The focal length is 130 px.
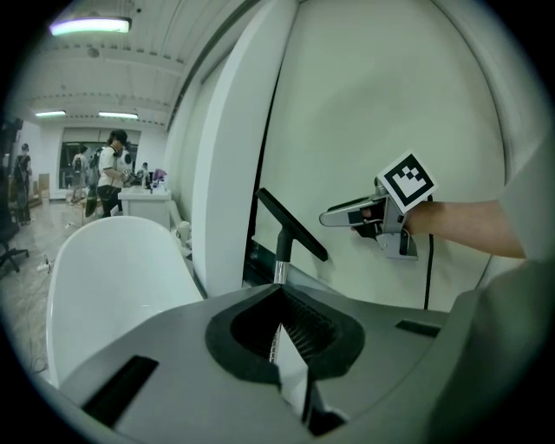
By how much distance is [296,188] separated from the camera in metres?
0.42

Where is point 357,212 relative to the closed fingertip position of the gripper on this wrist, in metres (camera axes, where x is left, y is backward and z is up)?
(-0.115, -0.076, 0.065)

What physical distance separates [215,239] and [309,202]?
1.249ft

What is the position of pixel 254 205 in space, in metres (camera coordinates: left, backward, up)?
(0.114, -0.608, 0.069)

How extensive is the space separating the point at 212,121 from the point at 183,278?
0.69 m

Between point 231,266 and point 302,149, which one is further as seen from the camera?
point 231,266

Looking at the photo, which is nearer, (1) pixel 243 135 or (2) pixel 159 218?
(1) pixel 243 135

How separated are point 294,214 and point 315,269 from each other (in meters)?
0.19

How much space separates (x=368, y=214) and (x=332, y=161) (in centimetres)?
22.0

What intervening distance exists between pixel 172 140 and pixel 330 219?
233.6 centimetres

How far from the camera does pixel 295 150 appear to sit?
0.41 metres

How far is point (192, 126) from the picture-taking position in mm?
1269

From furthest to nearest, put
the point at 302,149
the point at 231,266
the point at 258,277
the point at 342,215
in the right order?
the point at 258,277 > the point at 231,266 > the point at 302,149 > the point at 342,215

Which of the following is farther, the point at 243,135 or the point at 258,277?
the point at 258,277

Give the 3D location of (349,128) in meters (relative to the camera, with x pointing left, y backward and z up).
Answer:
(-0.192, -0.290, 0.252)

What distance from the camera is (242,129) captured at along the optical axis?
16.99 inches

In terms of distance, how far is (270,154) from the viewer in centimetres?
49.4

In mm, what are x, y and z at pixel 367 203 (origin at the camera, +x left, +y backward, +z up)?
(-133, -174, 26)

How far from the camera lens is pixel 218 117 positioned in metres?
0.37

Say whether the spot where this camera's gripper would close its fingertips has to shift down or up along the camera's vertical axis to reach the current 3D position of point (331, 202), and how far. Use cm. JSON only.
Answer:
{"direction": "up", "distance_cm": 10.4}

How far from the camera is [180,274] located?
0.52m

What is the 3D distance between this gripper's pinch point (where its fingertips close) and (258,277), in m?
0.70

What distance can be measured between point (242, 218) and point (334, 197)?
14.98 inches

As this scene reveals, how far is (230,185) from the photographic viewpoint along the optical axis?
472 mm

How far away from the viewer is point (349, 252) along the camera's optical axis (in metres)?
0.32

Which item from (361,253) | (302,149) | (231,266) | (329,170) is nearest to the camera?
(361,253)

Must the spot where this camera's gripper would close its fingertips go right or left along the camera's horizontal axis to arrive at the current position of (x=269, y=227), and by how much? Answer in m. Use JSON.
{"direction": "left", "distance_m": 0.047}
